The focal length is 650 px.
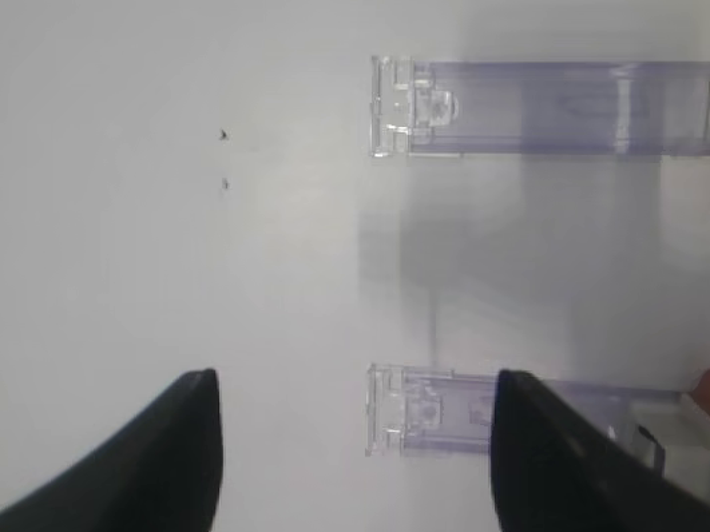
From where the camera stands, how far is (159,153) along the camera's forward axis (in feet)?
0.908

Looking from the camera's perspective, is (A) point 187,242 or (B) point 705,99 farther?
(A) point 187,242

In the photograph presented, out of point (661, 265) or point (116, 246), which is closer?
point (661, 265)

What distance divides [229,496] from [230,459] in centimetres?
1.8

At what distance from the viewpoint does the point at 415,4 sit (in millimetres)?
253

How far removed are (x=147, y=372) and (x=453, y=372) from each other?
136 millimetres

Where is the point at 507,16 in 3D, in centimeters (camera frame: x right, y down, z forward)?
(5.8, -9.5, 25.0)

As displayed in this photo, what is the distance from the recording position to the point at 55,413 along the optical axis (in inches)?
12.06

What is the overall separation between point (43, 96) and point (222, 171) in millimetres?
83

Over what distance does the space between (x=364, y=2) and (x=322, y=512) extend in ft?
0.721

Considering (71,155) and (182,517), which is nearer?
(182,517)

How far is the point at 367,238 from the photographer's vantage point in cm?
27.3

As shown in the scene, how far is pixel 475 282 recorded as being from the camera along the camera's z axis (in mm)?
271

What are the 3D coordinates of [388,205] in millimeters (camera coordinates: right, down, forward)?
(14, -25, 269)

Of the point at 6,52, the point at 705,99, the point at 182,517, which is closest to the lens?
the point at 182,517

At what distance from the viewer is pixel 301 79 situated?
0.264 meters

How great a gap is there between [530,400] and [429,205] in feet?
0.560

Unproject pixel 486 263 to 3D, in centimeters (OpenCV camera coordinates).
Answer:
(5.4, -0.1, 26.9)

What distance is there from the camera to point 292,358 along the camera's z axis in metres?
0.287

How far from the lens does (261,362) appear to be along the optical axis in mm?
289

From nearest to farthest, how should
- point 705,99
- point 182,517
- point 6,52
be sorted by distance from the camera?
point 182,517
point 705,99
point 6,52

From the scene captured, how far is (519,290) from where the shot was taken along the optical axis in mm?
270

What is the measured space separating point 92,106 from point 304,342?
5.30 inches
